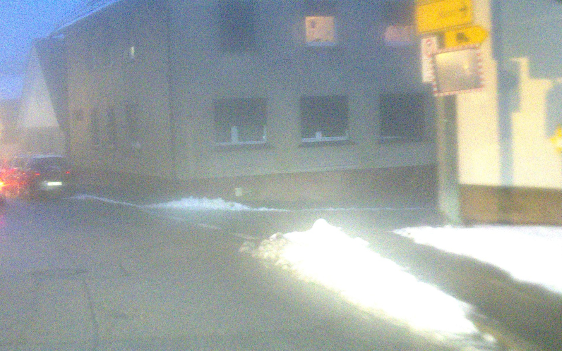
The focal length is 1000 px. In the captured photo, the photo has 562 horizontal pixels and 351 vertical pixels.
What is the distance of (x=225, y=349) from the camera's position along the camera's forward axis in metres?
8.07

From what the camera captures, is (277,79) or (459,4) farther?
(277,79)

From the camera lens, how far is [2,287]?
12.1 metres

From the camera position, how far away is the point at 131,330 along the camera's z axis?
8.91 metres

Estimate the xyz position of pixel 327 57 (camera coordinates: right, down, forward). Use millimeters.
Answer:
(1510, -3576, 31615)

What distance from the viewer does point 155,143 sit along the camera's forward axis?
1290 inches

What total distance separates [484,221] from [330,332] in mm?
9162

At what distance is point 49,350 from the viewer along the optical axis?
8006mm

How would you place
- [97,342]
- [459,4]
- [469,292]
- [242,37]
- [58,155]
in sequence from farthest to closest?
[58,155]
[242,37]
[459,4]
[469,292]
[97,342]

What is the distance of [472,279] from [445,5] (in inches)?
245

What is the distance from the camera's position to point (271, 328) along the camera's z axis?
9007 millimetres

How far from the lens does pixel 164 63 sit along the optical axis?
103ft

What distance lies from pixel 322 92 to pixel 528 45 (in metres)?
15.8

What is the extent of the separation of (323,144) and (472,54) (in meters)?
16.8

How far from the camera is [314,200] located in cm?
3158

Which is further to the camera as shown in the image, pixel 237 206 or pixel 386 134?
pixel 386 134

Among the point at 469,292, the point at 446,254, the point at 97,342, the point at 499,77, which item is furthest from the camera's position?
the point at 499,77

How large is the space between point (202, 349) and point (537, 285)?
4055 millimetres

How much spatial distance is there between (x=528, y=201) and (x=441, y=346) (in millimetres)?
8613

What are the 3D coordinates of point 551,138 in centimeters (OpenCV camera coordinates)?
(425, -52, 1568)

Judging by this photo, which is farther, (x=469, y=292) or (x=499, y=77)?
(x=499, y=77)

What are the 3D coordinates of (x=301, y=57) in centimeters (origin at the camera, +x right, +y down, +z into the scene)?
(69, -354, 3127)

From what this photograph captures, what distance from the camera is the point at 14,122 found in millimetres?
70720
